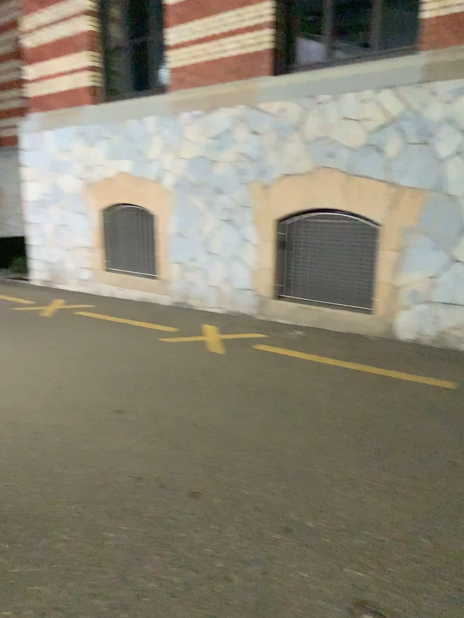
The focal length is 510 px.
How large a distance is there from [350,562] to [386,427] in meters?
1.39

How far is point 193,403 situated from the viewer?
395 cm

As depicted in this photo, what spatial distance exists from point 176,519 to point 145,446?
0.81 m

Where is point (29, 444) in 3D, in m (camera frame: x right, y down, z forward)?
(-1.33, 0.94, 3.39)

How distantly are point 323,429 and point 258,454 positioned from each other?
54cm

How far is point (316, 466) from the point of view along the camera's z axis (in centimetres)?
300

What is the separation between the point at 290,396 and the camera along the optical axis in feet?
13.2

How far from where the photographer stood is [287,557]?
2260 millimetres

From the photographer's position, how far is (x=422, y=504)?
261 centimetres

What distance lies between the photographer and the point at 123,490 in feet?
9.26

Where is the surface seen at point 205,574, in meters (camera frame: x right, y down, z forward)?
(-0.11, 1.16, 2.18)

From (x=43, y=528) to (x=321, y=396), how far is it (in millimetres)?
2241

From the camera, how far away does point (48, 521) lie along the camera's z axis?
2.58 metres

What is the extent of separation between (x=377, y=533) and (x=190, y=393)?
204 centimetres

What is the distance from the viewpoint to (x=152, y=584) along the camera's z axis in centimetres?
213

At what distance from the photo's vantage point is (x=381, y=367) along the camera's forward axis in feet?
15.1

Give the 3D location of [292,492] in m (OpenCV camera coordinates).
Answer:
(0.33, 1.02, 2.75)
